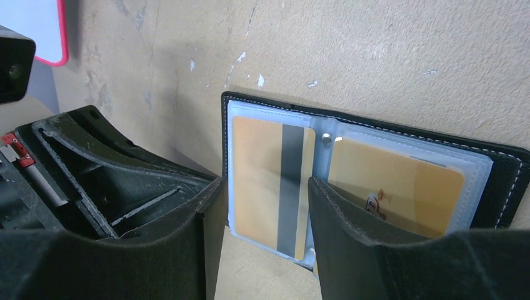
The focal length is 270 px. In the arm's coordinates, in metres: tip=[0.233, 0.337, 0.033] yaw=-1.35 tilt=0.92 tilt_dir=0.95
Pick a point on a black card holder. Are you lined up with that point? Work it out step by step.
Black card holder: pixel (507, 184)
Spot straight below the gripper: (281, 176)
Offset right in the picture: about 0.099 m
Offset up in the picture: about 0.017 m, ignoring height (the point only appears below the landing spot because of the viewpoint)
Picture right, in the arm's axes = (cos(yaw), sin(yaw)) = (cos(-1.35), sin(-1.35)) = (0.219, -0.976)
Picture up, in the arm's axes = (-sin(yaw), cos(yaw)) = (0.976, 0.219)
Move = offset right * picture right + offset up * picture up = 0.099 * (0.219, -0.976) + 0.017 * (0.976, 0.219) = (0.038, -0.093) m
Target = tip + move = (0.233, 0.337) + (0.038, -0.093) = (0.271, 0.244) m
Length of the move = sqrt(0.038^2 + (-0.093)^2) = 0.100 m
Lined up (within 0.02 m)? 0.100 >= 0.02, so no
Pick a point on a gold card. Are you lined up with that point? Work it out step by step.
Gold card: pixel (409, 189)
Spot straight below the gripper: (281, 176)
Offset right in the picture: about 0.067 m
Offset up in the picture: about 0.008 m, ignoring height (the point only appears below the landing spot because of the viewpoint)
Picture right, in the arm's axes = (cos(yaw), sin(yaw)) = (cos(-1.35), sin(-1.35)) = (0.219, -0.976)
Picture up, in the arm's axes = (-sin(yaw), cos(yaw)) = (0.976, 0.219)
Move = offset right * picture right + offset up * picture up = 0.067 * (0.219, -0.976) + 0.008 * (0.976, 0.219) = (0.022, -0.064) m
Target = tip + move = (0.233, 0.337) + (0.022, -0.064) = (0.255, 0.273) m
Length of the move = sqrt(0.022^2 + (-0.064)^2) = 0.068 m
Lined up (within 0.02 m)? 0.068 >= 0.02, so no
